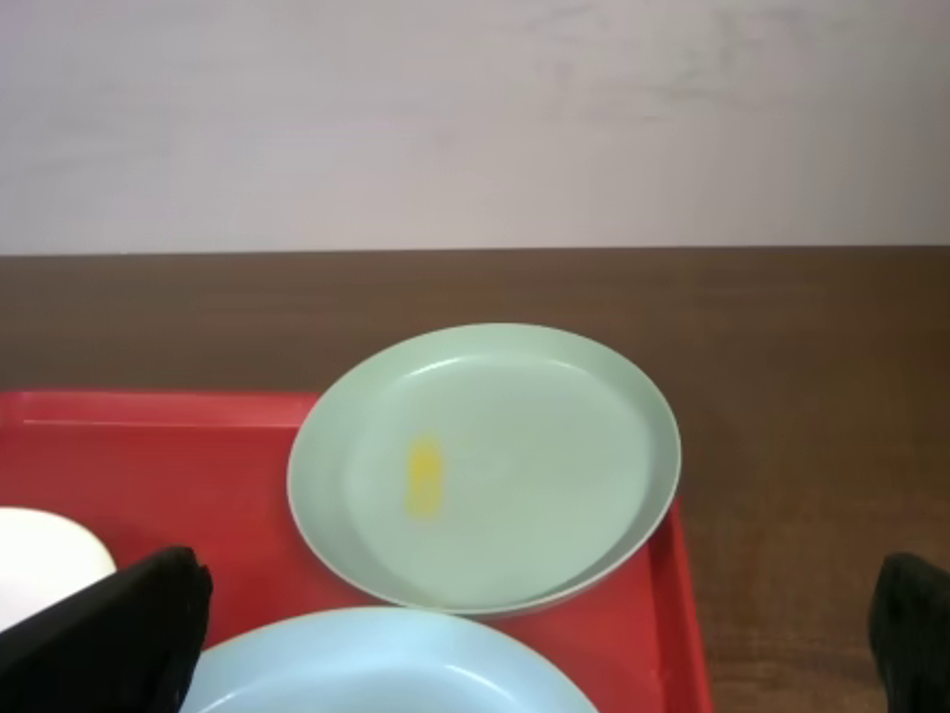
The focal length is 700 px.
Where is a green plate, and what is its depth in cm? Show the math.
Position in the image: (485, 470)
Opposite edges: (289, 469), (677, 469)
Size in pixels = 677 - 289 = 388 px
Real size ≈ 18.3 cm
Distance = focal length × real size / size in pixels = 700 × 18.3 / 388 = 33.0 cm
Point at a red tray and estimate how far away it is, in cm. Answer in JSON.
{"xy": [156, 464], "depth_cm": 37.3}
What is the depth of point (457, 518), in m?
0.325
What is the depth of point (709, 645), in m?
0.273
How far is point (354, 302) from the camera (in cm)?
54.0
